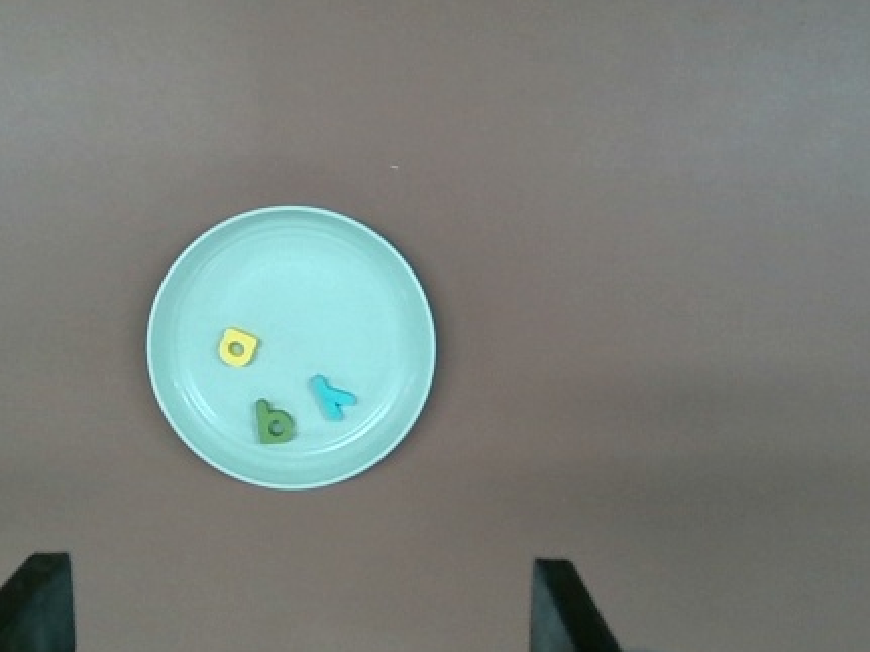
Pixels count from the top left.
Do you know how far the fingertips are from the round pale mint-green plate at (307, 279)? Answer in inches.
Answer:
The gap is 15.6in.
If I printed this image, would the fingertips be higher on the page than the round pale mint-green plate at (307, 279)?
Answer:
No.
